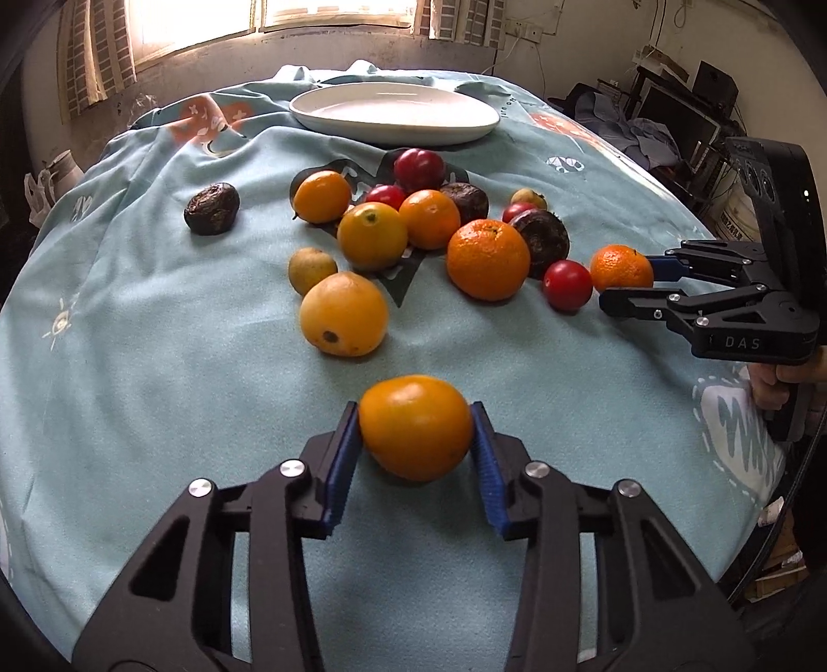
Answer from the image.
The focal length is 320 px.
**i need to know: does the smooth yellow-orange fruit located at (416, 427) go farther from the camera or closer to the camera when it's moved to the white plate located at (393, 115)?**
Farther.

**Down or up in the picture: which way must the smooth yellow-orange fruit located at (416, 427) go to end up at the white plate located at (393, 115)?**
Up.

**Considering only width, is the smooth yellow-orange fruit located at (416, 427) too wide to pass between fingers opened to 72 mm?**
No.

